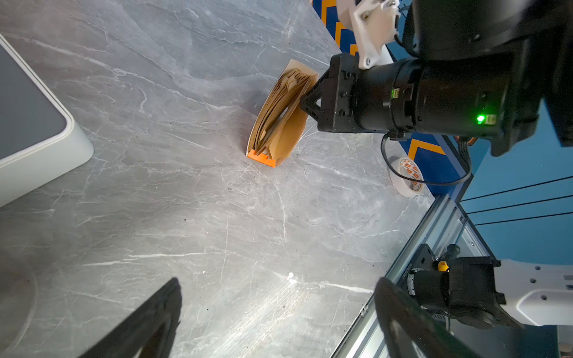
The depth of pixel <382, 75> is eighteen centimetres.
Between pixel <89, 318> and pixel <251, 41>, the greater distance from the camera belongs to pixel <251, 41>.
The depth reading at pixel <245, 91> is thirty-nine centimetres.
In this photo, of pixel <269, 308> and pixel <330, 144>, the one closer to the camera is pixel <269, 308>.
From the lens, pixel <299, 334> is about twenty-nine centimetres away.
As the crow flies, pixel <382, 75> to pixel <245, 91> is twenty-seven centimetres.
